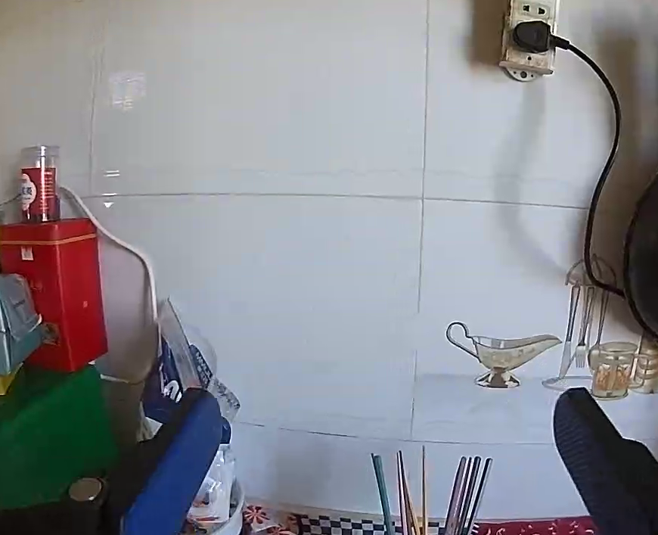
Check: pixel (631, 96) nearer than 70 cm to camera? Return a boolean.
True
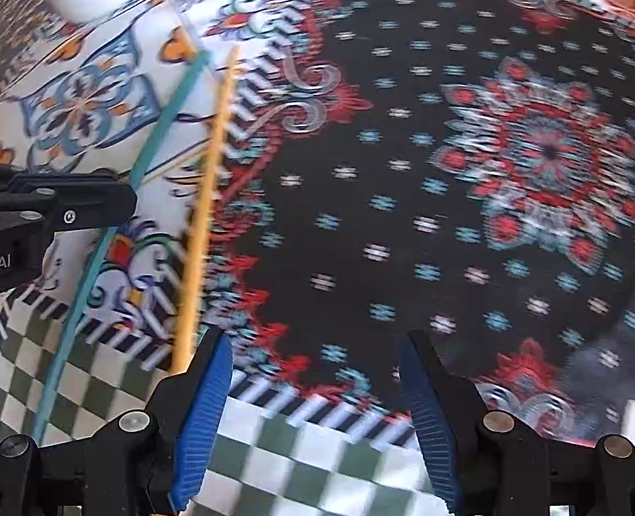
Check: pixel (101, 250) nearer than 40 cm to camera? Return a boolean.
True
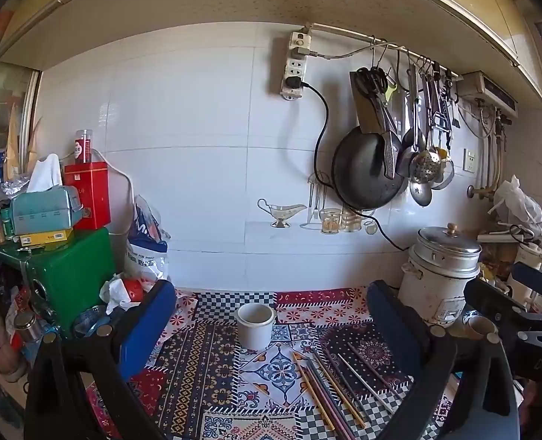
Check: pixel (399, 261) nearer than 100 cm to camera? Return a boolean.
True
